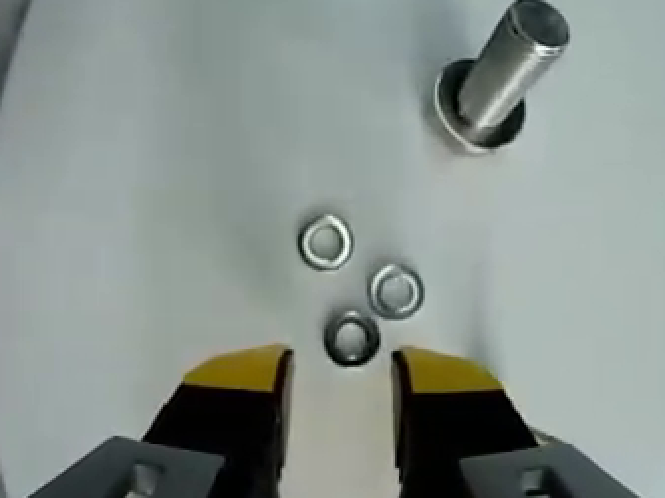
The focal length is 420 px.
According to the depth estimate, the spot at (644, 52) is 6.3 inches from the camera.
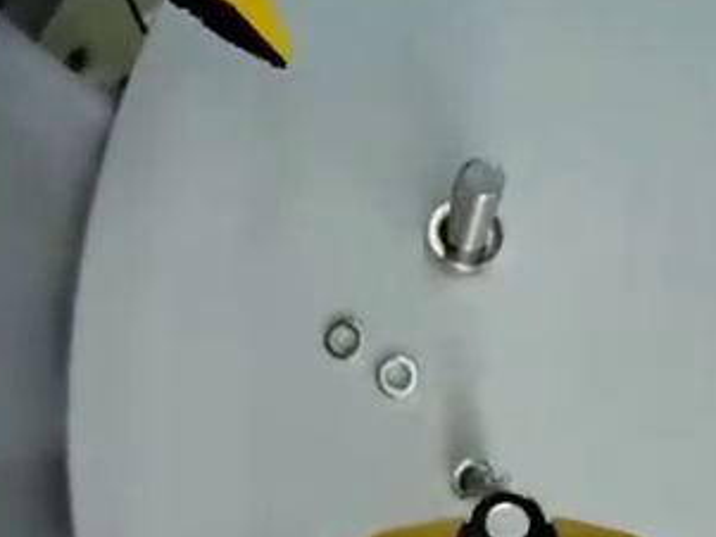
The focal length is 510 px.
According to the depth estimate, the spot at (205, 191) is 10.8 inches from the camera.
